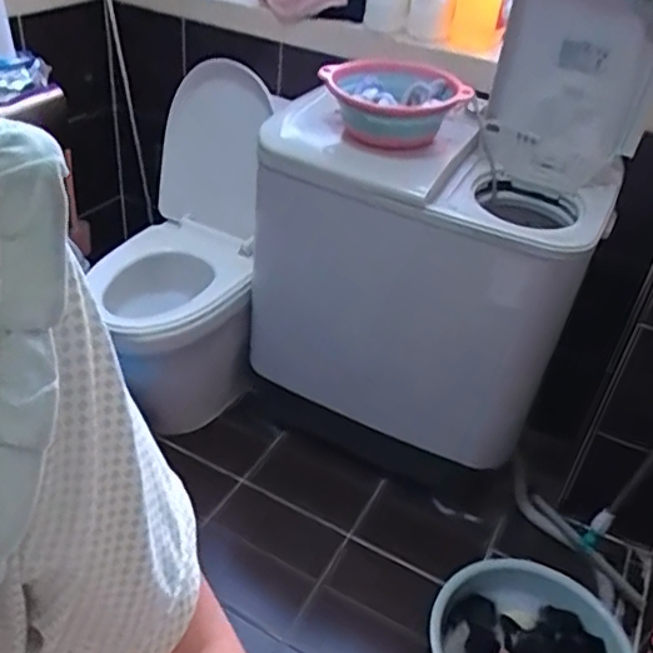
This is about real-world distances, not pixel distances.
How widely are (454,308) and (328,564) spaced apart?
672mm

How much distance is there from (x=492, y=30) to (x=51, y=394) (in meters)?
1.779

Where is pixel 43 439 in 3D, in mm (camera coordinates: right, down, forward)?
(-85, 34, 210)

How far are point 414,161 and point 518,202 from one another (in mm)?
290

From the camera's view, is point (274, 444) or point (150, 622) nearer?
point (150, 622)

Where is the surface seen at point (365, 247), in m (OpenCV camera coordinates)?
(0.092, -0.185, 1.628)

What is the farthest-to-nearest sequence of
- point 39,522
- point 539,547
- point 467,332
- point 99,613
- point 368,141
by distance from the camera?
point 539,547 > point 467,332 > point 368,141 > point 99,613 > point 39,522

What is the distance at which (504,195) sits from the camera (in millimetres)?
1643

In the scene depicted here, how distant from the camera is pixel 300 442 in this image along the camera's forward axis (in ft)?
6.273

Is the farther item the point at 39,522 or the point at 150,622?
the point at 150,622

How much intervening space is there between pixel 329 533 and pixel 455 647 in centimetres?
44.4

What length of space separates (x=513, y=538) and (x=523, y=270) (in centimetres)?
85.7

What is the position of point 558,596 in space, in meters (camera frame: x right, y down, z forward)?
(0.502, 0.583, 1.509)

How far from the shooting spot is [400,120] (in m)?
1.375

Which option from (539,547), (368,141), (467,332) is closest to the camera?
(368,141)

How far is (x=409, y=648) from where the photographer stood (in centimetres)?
146.3

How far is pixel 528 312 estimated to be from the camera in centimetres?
146.9

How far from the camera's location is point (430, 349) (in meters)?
1.788

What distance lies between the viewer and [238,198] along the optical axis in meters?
1.825

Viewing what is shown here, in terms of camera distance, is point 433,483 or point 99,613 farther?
point 433,483

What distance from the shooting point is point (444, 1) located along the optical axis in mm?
1620

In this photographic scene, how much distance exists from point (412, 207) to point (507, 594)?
86.8 centimetres

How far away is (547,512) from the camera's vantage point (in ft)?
5.914
